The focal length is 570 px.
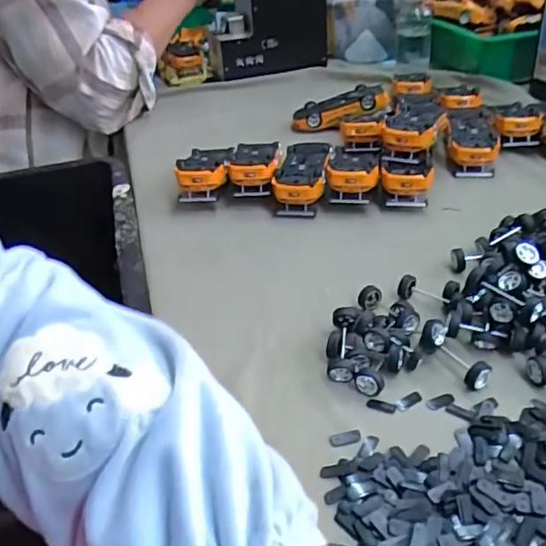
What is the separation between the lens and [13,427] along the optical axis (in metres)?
0.227

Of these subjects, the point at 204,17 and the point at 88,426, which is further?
the point at 204,17

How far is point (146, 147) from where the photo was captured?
829mm

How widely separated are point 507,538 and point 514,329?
14.9 centimetres

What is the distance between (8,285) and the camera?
0.258 meters

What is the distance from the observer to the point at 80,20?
701mm

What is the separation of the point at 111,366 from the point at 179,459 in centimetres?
5.3

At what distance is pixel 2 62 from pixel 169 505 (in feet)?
2.401

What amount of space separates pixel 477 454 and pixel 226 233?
1.131 ft

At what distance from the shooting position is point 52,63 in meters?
0.706

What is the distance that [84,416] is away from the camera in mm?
222

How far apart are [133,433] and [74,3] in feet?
2.087

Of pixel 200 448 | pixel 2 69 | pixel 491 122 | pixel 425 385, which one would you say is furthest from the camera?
pixel 2 69

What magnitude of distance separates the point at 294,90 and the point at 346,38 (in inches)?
5.97

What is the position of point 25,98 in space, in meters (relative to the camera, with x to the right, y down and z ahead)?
(-0.339, -0.240, 0.791)

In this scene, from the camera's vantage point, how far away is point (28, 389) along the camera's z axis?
0.228 metres

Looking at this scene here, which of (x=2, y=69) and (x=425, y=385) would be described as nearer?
(x=425, y=385)

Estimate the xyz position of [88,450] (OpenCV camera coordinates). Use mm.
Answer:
(-69, 66, 218)

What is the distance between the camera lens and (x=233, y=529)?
197mm

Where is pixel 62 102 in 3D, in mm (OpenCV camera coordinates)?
(-279, -226, 766)

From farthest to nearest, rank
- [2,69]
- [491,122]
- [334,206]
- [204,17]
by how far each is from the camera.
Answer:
[204,17] > [2,69] > [491,122] > [334,206]

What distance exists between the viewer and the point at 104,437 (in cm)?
21.7

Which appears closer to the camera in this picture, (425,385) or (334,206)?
(425,385)
